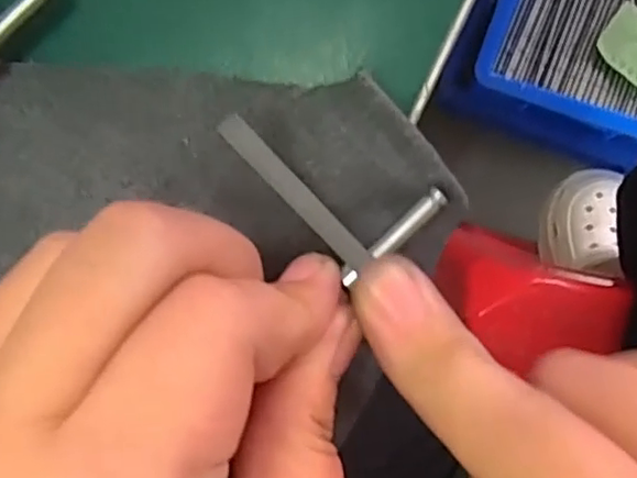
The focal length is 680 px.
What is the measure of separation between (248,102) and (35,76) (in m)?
0.048

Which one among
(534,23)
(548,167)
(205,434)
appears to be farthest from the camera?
(548,167)

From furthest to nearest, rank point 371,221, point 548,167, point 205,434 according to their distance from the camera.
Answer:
1. point 548,167
2. point 371,221
3. point 205,434

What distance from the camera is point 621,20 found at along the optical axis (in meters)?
0.693

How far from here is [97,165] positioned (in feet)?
0.483

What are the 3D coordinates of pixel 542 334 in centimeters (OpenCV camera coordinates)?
(14.3, 6.1, 43.8)

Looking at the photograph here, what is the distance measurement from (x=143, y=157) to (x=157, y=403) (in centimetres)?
7.1

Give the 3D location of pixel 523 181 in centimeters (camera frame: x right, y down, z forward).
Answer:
(29.1, -8.1, 97.7)

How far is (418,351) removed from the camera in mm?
128

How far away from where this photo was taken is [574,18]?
69.9cm

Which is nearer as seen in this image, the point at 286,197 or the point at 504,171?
the point at 286,197

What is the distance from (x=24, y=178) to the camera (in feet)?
0.487

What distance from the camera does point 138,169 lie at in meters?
0.147

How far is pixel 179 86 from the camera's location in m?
0.146

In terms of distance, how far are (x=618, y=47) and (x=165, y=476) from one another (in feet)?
2.371

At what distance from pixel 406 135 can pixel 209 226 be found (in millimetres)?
46

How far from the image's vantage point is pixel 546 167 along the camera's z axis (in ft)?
3.150

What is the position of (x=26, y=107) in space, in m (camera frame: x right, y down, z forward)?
(-0.064, -0.029, 0.149)

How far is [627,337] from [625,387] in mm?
317

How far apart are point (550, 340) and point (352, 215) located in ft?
1.094

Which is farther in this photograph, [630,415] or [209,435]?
[630,415]

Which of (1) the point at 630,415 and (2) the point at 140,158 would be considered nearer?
(1) the point at 630,415

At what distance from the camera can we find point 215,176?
0.480 feet
